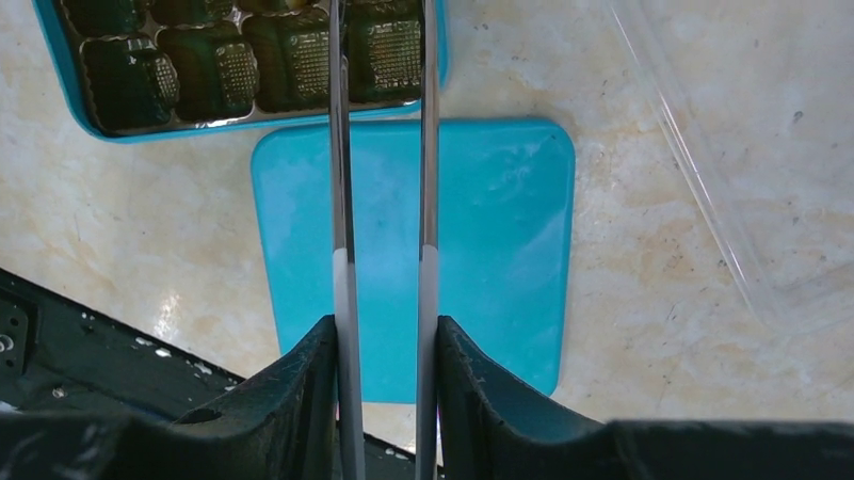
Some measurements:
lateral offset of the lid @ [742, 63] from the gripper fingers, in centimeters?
Right 17.5 cm.
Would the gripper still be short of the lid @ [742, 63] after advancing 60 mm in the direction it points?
Yes.
